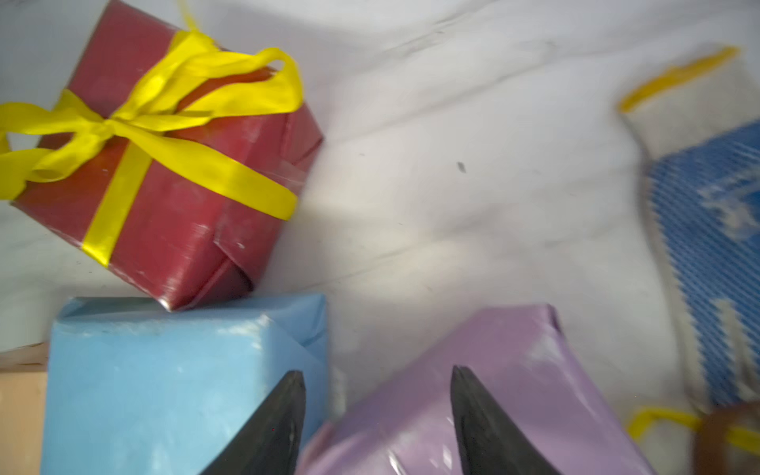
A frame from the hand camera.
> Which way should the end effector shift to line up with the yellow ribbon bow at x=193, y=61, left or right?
left
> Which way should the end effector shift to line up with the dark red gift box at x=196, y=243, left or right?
left
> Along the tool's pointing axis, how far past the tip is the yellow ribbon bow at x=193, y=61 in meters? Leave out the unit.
0.098
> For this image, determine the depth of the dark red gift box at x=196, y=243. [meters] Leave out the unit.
0.136
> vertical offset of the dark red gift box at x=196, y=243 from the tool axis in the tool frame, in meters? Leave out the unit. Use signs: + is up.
0.022
